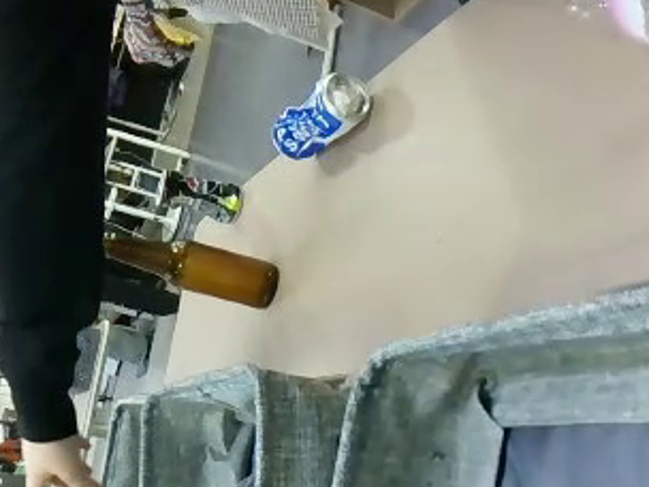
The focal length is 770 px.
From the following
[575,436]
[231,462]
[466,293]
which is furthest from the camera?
[231,462]

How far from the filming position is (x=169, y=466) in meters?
0.729

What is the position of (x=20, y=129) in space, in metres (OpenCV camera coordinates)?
(-0.250, -0.101, 0.604)

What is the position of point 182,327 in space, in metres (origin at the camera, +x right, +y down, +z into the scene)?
(-0.218, 0.129, 1.165)

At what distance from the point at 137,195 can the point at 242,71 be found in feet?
3.854

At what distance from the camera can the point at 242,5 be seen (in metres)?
2.894

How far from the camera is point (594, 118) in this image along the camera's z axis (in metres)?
0.435

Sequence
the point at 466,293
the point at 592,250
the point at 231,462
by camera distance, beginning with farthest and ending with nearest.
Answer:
the point at 231,462 > the point at 466,293 > the point at 592,250

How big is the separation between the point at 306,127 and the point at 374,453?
1.385 feet

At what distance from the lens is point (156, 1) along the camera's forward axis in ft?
9.363

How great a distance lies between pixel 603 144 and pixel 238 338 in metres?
0.582

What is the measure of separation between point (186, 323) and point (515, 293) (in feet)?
2.471

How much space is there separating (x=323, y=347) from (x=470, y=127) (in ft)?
0.811

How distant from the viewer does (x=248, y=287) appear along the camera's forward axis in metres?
0.826

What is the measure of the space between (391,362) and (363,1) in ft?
8.588

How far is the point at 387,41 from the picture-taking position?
2934mm

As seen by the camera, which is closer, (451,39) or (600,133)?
(600,133)

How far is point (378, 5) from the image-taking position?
2.844m

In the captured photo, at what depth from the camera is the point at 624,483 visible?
0.333 meters

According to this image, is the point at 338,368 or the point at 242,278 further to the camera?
the point at 242,278

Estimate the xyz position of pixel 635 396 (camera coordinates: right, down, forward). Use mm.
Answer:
(149, 68, 342)

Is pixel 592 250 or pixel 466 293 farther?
pixel 466 293

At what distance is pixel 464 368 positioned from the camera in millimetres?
427
